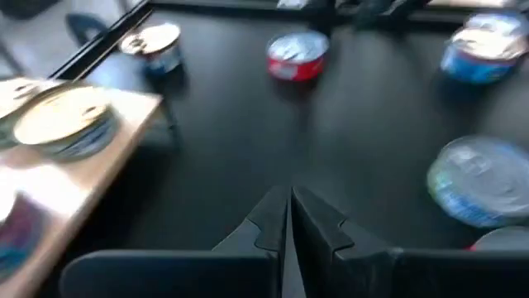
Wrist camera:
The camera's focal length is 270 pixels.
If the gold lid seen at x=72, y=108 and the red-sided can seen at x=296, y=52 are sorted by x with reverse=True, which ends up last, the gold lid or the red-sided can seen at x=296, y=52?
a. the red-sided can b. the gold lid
b
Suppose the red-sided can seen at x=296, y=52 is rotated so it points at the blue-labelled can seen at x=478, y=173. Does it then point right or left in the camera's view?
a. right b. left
a
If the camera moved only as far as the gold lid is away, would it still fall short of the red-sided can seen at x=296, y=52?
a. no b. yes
b
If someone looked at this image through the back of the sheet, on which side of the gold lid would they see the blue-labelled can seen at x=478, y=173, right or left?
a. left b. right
a
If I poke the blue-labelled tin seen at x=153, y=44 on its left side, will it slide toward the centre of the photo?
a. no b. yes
b
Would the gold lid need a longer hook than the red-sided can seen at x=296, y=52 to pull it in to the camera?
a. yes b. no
b
